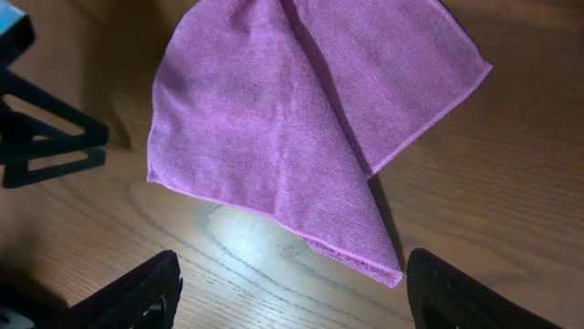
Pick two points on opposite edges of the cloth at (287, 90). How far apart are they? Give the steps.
True span ~ 22.4 cm
Edge pixels: (170, 40), (409, 142)
Apparent span = sqrt((409 - 170)**2 + (142 - 40)**2) = 260 px
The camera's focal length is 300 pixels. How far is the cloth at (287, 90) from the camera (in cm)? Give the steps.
Distance from the camera = focal length * true span / apparent span = 300 * 22.4 / 260 = 25.8 cm
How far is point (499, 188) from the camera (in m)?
0.22
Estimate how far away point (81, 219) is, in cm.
33.0
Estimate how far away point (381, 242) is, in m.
0.23
